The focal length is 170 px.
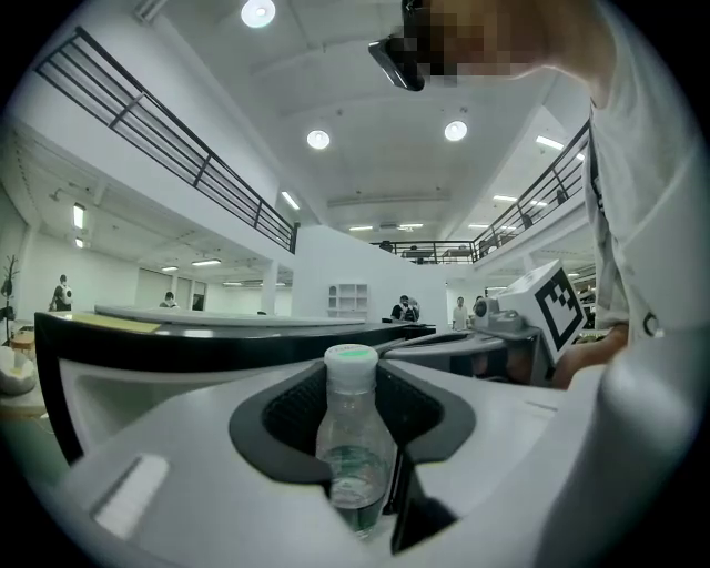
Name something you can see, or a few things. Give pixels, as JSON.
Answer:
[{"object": "bottle", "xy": [353, 438]}]

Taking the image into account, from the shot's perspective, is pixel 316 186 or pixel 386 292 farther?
pixel 316 186

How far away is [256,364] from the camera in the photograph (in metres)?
0.103

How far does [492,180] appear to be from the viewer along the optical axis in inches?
166.30

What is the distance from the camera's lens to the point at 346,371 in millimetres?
103

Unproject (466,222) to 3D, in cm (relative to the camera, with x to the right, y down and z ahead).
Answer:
(562.1, -275.5, 690.3)

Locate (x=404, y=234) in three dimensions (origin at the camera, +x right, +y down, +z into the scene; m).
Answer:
(2.911, -2.405, 8.568)

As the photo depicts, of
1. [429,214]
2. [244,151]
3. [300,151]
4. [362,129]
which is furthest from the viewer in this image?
[429,214]

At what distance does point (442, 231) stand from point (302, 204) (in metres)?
6.784

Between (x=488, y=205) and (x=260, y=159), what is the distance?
8.373 metres

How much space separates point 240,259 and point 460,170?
7325mm

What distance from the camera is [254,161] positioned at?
316.0 cm

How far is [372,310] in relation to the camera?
390.7 cm

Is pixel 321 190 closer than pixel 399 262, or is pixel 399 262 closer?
pixel 399 262

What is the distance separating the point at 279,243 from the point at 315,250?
1025 millimetres

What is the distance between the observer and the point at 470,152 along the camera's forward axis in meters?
3.643

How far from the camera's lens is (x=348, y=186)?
5842 millimetres

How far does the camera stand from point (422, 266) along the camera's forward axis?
4077 mm
